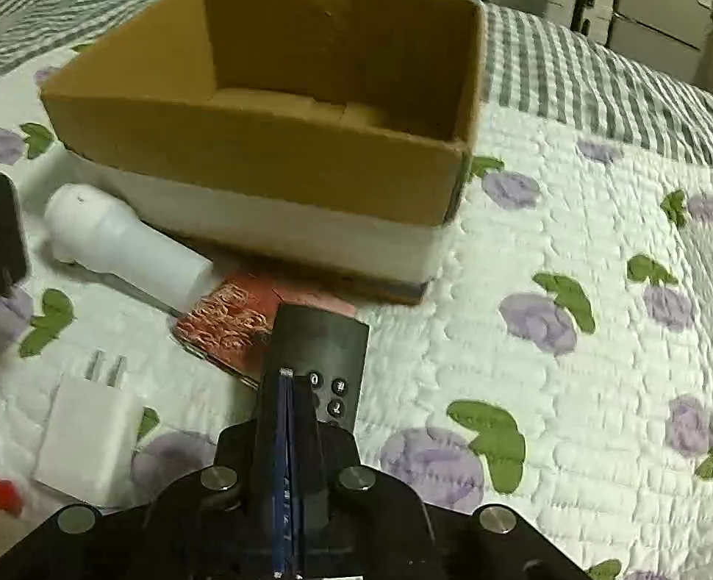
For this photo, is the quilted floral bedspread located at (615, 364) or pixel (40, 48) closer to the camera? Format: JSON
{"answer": "quilted floral bedspread located at (615, 364)"}
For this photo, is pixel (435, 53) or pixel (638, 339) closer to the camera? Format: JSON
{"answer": "pixel (638, 339)"}
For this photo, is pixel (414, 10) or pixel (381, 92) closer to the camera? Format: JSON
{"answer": "pixel (414, 10)"}
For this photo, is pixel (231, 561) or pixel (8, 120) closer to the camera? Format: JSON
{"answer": "pixel (231, 561)"}
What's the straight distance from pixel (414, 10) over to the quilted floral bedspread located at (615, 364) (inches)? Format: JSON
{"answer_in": 10.4}
